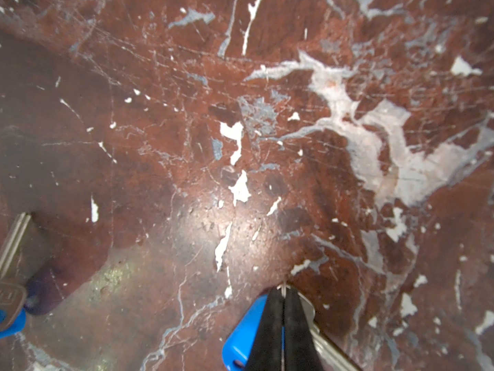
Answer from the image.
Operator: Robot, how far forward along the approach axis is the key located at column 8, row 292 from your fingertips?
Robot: 13mm
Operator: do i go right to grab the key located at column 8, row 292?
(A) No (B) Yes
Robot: (A) No
